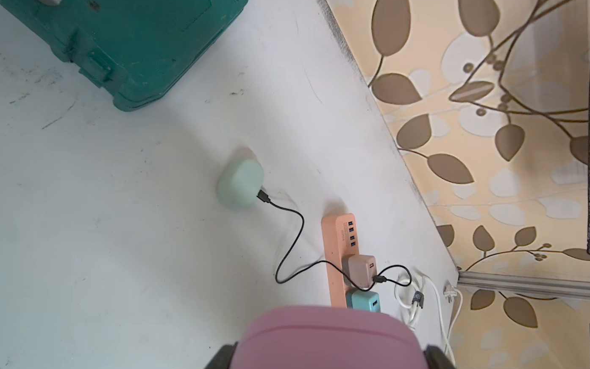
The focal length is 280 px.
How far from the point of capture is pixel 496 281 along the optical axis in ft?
2.535

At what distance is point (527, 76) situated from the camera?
0.432 m

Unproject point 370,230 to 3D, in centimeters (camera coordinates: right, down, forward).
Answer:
(14.6, 8.3, 52.4)

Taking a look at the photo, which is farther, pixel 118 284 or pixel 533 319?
pixel 533 319

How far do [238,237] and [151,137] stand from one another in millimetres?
133

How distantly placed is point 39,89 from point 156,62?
0.287 feet

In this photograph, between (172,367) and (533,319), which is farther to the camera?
(533,319)

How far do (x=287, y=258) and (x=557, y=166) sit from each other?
1.786ft

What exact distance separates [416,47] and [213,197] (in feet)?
1.402

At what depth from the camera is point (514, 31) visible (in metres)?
0.407

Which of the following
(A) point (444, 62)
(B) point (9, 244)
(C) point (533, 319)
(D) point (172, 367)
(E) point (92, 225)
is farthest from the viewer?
(C) point (533, 319)

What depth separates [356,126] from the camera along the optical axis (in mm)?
530

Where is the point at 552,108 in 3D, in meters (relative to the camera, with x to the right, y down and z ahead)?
(0.442, -0.122, 0.439)

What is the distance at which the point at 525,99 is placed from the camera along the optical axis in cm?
45.3

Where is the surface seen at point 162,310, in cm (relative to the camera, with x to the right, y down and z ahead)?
(-12.4, 11.3, 28.4)

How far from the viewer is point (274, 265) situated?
376 mm

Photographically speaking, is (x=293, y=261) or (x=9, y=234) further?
(x=293, y=261)

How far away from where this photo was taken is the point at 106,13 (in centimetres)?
23.6

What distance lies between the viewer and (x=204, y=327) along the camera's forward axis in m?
0.308

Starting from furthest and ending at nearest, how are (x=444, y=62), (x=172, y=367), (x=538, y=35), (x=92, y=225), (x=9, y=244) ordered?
(x=444, y=62), (x=538, y=35), (x=172, y=367), (x=92, y=225), (x=9, y=244)

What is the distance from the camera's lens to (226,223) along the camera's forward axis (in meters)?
0.337

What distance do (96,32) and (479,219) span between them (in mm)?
782

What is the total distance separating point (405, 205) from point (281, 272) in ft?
1.240
